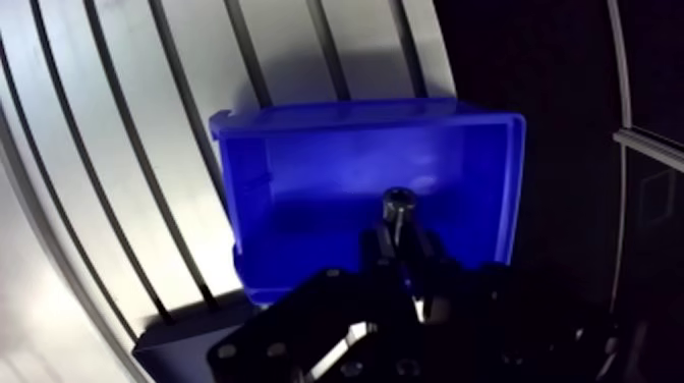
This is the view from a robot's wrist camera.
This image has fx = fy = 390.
Kindly provide the distance between the blue bin at (304, 168) and the bench at (112, 153). Roughly is fine.
=> 0.15 m.
Say the depth of the bench at (112, 153). Roughly is fine.
=> 0.26 m.
Check the photo: how much farther is the spot at (648, 68) than the blue bin at (304, 168)? Roughly is fine.
=> 0.81 m.
Say which is more distant from the camera: the spot at (129, 109) or the spot at (600, 149).
=> The spot at (600, 149).
Determine the distance from the spot at (648, 68) to the spot at (253, 37). Roughly is fine.
=> 1.59 m.
The spot at (495, 129) nearer to the lens than the spot at (402, 173)? Return a boolean.
=> True
Please tell me the depth of the spot at (253, 37) as seen from the camera. Roughly is fine.
=> 0.23 m.
Is the spot at (501, 52) more than 0.6 m from where the picture was taken? Return a boolean.
=> True
